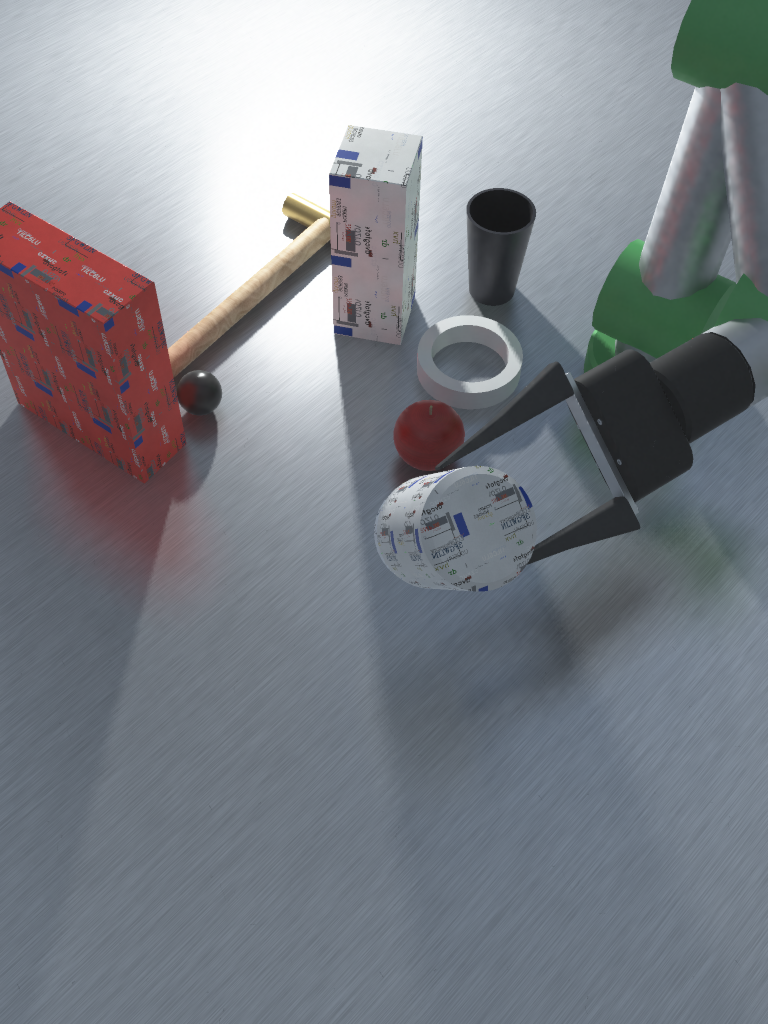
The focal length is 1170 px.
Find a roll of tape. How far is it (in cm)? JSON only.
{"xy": [475, 334], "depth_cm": 116.8}
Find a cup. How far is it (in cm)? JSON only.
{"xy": [497, 249], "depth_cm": 113.5}
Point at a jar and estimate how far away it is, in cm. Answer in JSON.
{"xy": [457, 530], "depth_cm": 79.0}
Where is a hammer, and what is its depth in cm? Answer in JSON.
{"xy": [257, 282], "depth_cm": 118.7}
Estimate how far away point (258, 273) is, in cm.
119.5
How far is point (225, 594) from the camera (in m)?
1.001
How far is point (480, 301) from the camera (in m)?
1.207
